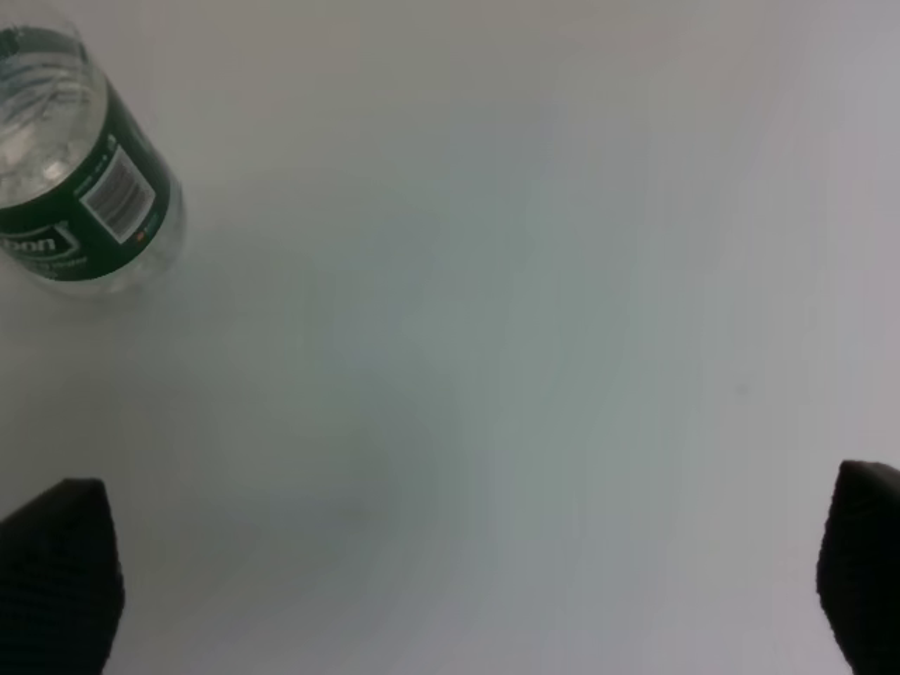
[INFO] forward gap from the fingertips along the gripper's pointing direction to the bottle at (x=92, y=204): 0.148m.
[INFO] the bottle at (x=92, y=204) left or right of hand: Left.
